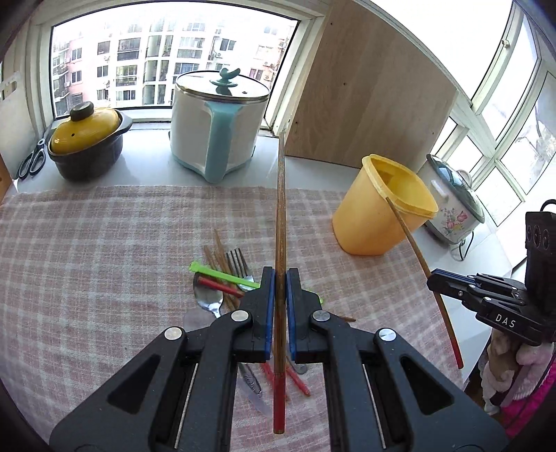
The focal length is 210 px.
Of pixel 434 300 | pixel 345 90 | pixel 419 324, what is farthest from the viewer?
pixel 345 90

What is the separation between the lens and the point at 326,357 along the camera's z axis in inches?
2.48

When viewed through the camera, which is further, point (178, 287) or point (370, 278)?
point (370, 278)

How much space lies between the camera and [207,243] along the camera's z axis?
277mm

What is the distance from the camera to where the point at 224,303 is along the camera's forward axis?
0.770 ft

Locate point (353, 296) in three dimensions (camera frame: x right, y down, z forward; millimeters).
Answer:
(113, 117, 296)

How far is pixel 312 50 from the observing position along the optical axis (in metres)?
0.332

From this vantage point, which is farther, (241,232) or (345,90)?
(345,90)

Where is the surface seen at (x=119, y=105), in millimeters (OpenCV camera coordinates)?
(-401, -288, 369)

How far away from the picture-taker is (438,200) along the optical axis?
44.2cm

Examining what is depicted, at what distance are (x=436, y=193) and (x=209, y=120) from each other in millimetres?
537

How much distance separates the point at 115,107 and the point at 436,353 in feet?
2.940

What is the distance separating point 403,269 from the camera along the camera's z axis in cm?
36.7

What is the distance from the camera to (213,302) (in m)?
0.229

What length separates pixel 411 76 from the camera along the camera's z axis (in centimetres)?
38.8

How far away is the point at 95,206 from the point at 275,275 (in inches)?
12.27

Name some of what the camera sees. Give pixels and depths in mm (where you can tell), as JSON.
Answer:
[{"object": "dark casserole", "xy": [87, 142]}, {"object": "pink checked cloth", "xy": [104, 243], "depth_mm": 217}, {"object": "green plastic spoon", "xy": [222, 276], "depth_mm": 240}, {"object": "white-and-teal pot", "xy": [222, 121], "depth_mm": 253}, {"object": "wooden chopstick", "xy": [279, 208]}]

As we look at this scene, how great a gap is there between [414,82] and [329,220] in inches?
18.21
